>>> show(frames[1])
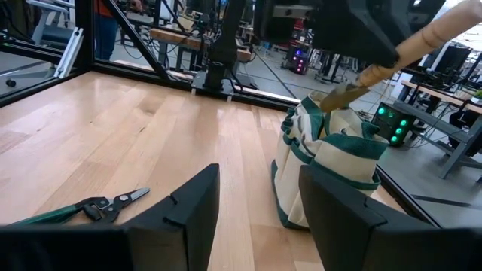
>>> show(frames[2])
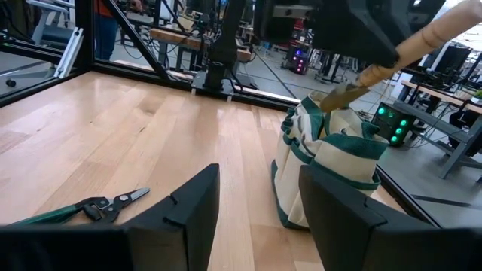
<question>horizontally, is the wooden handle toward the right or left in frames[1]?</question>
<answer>Right.</answer>
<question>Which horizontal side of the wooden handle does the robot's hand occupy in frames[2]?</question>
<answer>Left.</answer>
